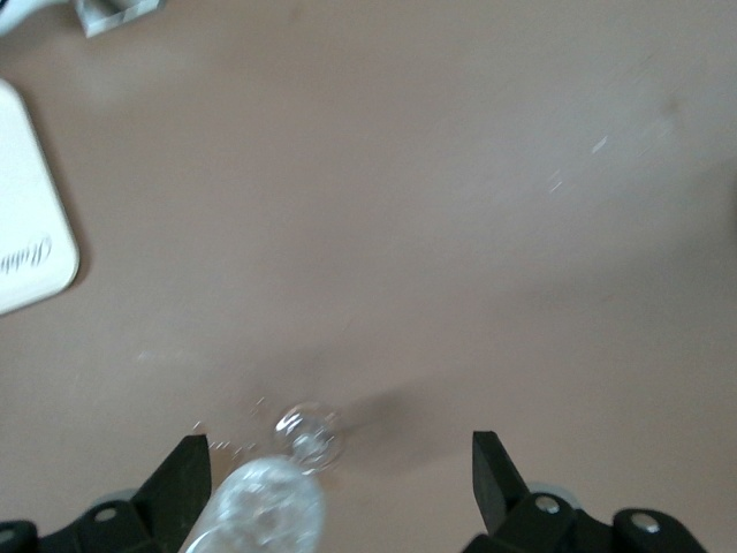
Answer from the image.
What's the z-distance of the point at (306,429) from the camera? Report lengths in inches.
17.6 in

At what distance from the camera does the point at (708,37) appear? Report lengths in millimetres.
402 mm

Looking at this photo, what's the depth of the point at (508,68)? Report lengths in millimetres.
415 mm

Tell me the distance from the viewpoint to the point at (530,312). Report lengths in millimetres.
425 mm

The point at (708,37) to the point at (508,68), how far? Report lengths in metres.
0.180 m

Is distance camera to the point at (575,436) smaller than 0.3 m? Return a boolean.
False

